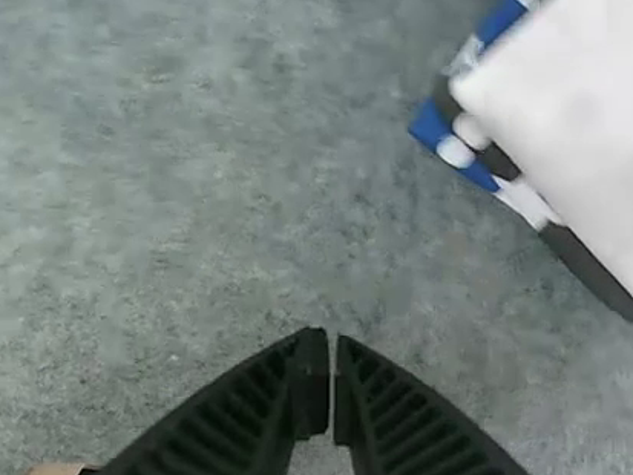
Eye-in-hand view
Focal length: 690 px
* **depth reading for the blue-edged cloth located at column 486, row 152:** 0.205 metres.
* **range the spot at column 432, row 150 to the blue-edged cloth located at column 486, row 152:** 0.026 metres.
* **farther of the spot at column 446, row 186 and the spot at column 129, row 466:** The spot at column 446, row 186.
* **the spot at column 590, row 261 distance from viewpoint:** 0.211 metres.
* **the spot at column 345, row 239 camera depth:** 0.242 metres.
